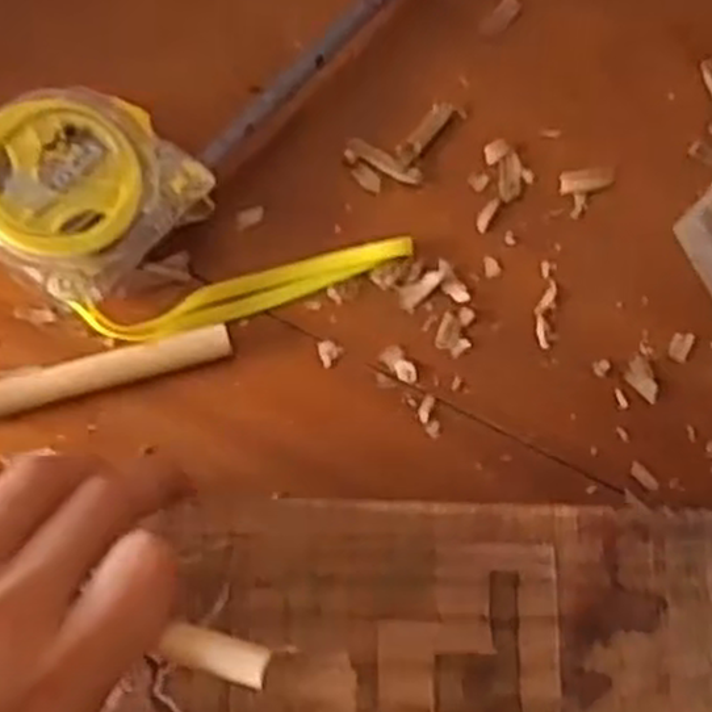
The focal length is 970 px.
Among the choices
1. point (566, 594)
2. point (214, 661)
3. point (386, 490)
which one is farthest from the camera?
point (386, 490)

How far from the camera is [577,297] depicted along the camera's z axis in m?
0.385

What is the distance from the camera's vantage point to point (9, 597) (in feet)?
0.843

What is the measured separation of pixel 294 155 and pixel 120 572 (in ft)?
0.637

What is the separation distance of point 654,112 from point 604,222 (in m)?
0.052

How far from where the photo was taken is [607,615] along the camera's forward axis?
0.308m

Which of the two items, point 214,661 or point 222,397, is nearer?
point 214,661

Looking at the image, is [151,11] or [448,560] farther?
[151,11]

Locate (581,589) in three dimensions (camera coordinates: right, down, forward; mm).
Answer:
(75, 77, 310)

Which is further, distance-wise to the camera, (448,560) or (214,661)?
(448,560)

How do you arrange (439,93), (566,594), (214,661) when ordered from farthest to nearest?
(439,93), (566,594), (214,661)

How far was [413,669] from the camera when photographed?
0.303 metres

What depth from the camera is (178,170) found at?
0.370 m

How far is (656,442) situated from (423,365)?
0.095 meters

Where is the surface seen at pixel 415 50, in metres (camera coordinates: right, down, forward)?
(0.026, -0.118, 0.413)

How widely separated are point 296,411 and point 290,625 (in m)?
0.091

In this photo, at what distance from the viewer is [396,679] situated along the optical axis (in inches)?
11.88

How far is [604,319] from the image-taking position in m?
0.382

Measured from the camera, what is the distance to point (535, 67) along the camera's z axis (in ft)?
1.357

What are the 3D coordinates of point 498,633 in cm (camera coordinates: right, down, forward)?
(4.7, 9.1, 30.7)

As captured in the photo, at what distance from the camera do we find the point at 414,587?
31.1 cm

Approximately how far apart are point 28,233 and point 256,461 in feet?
0.351

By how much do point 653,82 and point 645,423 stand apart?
143mm
